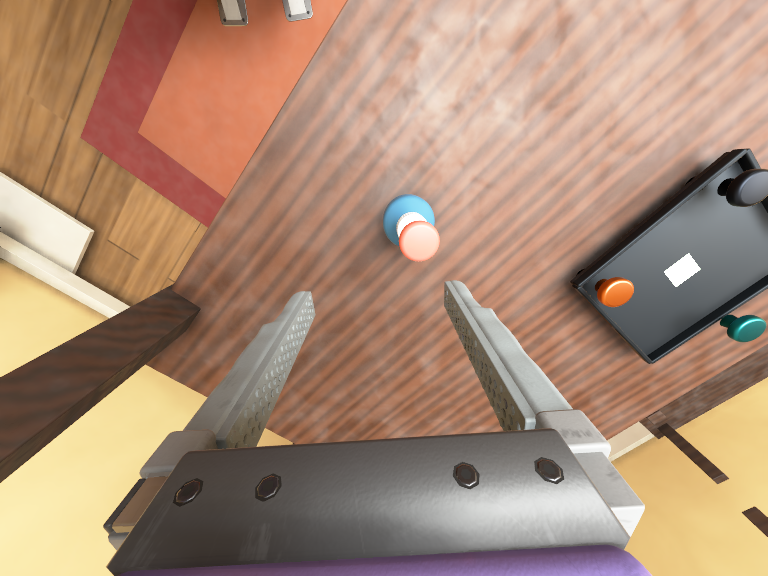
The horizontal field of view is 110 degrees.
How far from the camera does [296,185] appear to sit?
317 millimetres

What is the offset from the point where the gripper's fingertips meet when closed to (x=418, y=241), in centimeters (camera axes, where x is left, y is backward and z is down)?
(-3.2, -5.7, -4.5)

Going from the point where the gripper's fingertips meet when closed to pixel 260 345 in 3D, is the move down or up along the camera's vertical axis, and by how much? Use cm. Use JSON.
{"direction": "down", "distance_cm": 1.7}

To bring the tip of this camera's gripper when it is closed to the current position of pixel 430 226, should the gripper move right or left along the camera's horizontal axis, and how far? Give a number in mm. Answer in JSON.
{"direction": "right", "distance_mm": 41}

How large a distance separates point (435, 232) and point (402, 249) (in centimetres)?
3.0

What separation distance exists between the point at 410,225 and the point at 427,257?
3.1cm

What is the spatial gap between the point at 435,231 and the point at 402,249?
3.1cm

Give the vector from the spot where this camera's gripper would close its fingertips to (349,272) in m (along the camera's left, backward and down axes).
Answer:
(0.042, -0.191, -0.027)

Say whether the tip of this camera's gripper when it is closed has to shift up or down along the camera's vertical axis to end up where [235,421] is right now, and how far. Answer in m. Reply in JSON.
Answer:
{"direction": "down", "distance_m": 0.032}

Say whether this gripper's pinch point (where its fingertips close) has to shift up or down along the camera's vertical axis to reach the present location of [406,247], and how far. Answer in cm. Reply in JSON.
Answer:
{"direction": "up", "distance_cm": 4.0}

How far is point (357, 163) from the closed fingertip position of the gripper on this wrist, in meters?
0.205

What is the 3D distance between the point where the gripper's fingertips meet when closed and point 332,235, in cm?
19.6

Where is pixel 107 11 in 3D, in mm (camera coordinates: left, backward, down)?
(866, -853, -866)

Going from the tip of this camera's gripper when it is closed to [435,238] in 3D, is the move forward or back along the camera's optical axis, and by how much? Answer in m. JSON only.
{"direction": "forward", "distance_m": 0.057}

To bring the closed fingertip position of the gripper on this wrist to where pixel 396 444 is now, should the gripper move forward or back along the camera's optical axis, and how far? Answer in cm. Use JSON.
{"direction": "back", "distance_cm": 11.1}

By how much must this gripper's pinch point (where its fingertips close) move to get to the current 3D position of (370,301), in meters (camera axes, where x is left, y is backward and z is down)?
(0.015, -0.209, 0.012)

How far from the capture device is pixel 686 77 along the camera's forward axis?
28.0cm

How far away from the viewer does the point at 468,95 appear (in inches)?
11.19

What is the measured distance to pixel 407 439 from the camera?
0.190 feet

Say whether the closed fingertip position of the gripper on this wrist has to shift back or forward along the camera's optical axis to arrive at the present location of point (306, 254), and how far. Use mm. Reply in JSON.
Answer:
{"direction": "forward", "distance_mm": 181}
